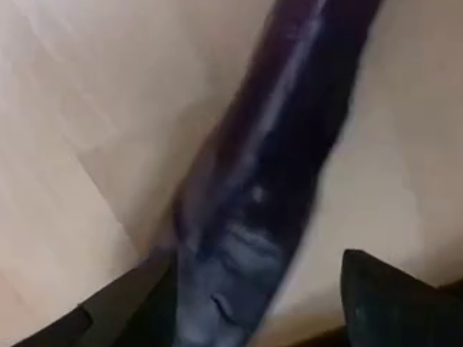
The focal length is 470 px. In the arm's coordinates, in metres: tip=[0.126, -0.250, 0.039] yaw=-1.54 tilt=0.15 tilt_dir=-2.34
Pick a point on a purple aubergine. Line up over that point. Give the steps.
Purple aubergine: pixel (290, 125)
Where the gripper would land: (252, 226)
Error right in the picture: about 0.010 m
Error up in the picture: about 0.027 m
Picture right, in the arm's axes = (cos(yaw), sin(yaw)) = (cos(-1.54), sin(-1.54)) = (0.031, -1.000)
Picture up, in the arm's axes = (-sin(yaw), cos(yaw)) = (1.000, 0.031)
Move = error right * picture right + error up * picture up = 0.010 * (0.031, -1.000) + 0.027 * (1.000, 0.031) = (0.027, -0.009) m
New position = tip + move = (0.126, -0.250) + (0.027, -0.009) = (0.153, -0.259) m
Distance to move = sqrt(0.027^2 + (-0.009)^2) = 0.028 m
Already lined up (within 0.02 m)? 0.028 >= 0.02, so no
